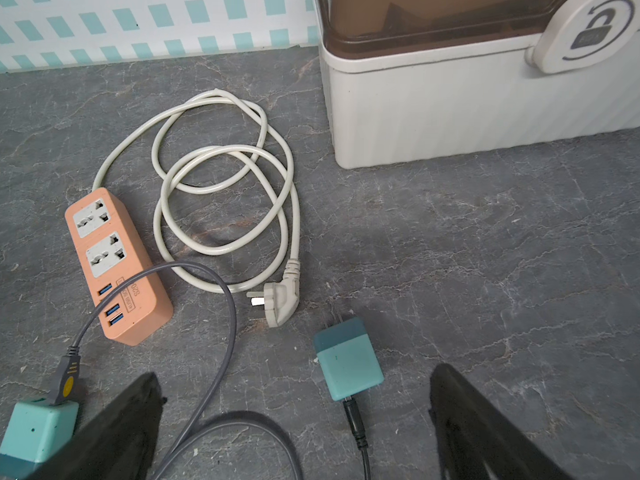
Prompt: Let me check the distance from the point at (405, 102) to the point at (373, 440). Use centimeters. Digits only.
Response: 24.8

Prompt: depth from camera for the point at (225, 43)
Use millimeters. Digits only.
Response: 471

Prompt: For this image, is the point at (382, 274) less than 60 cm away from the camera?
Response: yes

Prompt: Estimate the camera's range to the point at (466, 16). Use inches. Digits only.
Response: 8.0

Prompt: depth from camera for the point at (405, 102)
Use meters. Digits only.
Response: 0.251

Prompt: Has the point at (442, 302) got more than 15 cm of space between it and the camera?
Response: yes

